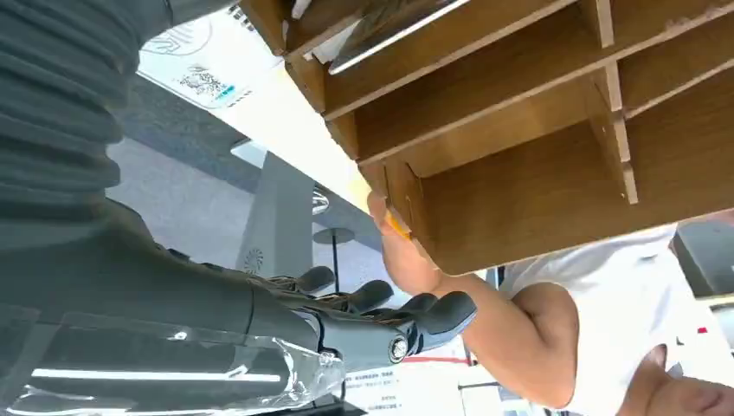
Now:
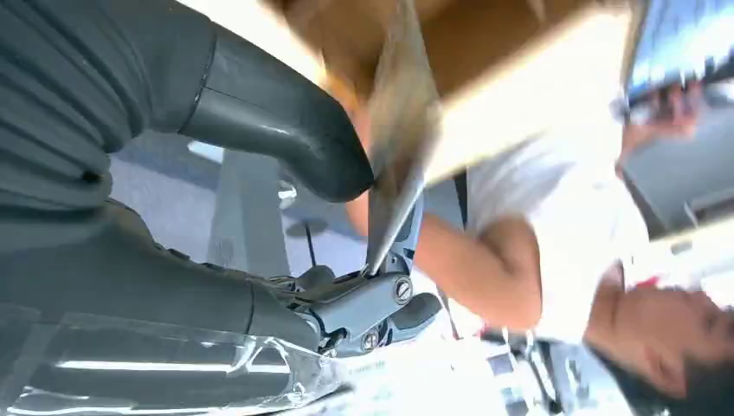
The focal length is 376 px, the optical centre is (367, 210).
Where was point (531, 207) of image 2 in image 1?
[575, 281]
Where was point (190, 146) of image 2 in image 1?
[233, 148]
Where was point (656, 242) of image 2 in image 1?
[696, 299]
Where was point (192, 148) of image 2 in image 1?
[234, 151]
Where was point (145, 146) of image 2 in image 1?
[190, 146]
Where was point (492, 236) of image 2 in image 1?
[529, 301]
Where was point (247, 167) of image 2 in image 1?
[286, 178]
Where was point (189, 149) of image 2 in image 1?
[230, 151]
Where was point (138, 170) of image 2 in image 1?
[181, 166]
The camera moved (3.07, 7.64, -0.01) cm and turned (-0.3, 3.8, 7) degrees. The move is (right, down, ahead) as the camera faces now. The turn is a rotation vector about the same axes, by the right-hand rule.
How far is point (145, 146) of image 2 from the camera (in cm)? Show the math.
Same point in image 1: (190, 146)
Lens distortion: small
With the camera's turn undone = (190, 146) rotated by (0.3, -3.8, -7) degrees = (151, 166)
Parallax in y = 166 - 146 = 20 px
Pixels from centre = 166 - 210 = -44 px
Depth = (focal length * move down - pixels from centre * move ahead) / parallax = (376 * 7.64 - (-44) * (-0.01)) / 20 = (2872.64 - 0.44) / 20 = 2872.2 / 20 = 143.6 cm
